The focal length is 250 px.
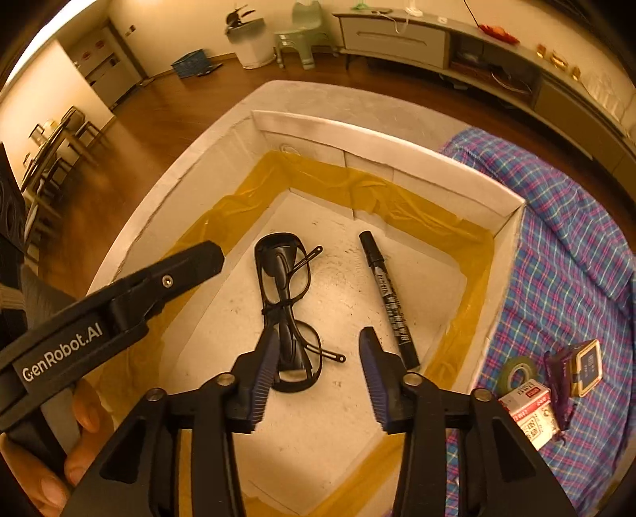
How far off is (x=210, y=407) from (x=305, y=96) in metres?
0.484

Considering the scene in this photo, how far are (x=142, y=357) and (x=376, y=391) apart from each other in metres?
0.231

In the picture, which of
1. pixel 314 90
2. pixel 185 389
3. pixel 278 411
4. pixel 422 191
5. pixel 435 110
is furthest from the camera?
pixel 435 110

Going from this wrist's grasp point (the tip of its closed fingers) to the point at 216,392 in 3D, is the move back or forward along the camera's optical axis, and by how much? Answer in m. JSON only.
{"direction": "back", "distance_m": 0.062}

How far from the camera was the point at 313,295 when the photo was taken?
0.764 ft

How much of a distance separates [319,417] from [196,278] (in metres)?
0.164

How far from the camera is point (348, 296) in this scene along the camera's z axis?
0.226m

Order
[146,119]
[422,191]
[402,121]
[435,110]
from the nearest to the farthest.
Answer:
[422,191]
[402,121]
[435,110]
[146,119]

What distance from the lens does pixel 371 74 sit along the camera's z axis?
3.727ft

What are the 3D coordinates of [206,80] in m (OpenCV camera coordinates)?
(-1.105, -1.866, 1.681)

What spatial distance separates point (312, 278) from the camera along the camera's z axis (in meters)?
0.239

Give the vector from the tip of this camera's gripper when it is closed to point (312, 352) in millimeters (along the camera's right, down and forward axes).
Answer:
(-6, 36, 78)

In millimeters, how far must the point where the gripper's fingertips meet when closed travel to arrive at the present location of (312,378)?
80

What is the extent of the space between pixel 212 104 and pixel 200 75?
112.6 centimetres

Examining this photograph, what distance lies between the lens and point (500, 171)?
0.220 meters

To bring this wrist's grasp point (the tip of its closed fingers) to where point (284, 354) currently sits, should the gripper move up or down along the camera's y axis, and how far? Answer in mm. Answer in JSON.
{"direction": "down", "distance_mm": 32}

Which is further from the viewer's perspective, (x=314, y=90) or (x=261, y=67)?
(x=261, y=67)

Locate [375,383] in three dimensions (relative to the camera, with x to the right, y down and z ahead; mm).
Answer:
(22, 43, 84)

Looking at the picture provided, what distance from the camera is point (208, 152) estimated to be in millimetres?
165

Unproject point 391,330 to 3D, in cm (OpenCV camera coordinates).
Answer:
(6.5, 5.4, 20.7)

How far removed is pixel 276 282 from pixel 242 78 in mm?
2070

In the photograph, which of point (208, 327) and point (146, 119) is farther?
point (146, 119)

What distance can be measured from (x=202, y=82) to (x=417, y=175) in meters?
2.663

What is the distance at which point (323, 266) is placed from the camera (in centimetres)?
24.2

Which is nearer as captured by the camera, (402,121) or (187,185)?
(187,185)

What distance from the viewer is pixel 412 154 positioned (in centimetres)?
13.0

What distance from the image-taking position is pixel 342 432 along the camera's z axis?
0.597ft
